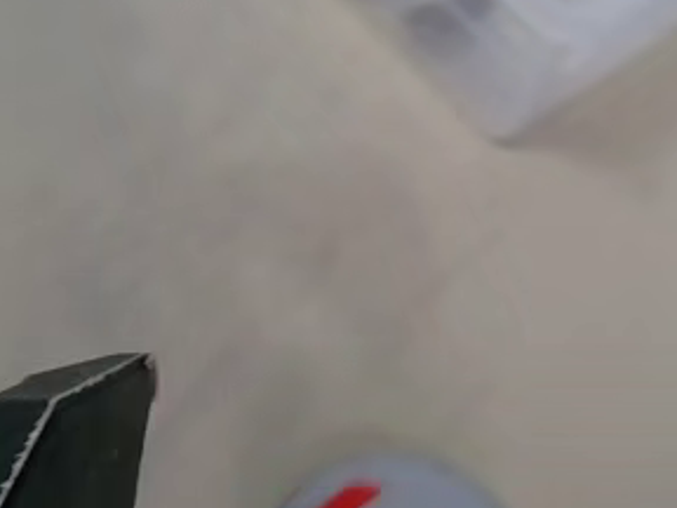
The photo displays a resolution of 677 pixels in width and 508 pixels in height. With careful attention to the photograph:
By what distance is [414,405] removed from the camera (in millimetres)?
185

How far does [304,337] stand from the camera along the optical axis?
0.19m

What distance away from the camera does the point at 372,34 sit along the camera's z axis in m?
0.23

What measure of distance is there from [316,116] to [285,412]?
7.2 cm

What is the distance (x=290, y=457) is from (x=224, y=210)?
5.5cm

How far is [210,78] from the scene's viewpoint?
21.5 centimetres

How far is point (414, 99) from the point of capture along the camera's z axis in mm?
223

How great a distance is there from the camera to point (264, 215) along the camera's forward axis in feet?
0.66

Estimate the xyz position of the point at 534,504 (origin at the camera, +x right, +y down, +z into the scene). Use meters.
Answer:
(0.038, 0.048, 0.177)

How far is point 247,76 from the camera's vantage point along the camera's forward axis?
21.7cm

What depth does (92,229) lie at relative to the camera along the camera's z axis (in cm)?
19.1

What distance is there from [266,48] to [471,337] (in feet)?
0.28

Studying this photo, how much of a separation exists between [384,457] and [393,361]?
21mm

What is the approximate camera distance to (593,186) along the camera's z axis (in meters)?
0.22

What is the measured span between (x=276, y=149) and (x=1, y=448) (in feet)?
0.47

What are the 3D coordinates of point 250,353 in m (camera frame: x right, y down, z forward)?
(-0.017, 0.020, 0.184)

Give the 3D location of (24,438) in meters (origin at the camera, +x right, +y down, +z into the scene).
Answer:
(-0.024, 0.014, 0.071)

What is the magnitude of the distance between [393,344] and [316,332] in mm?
16
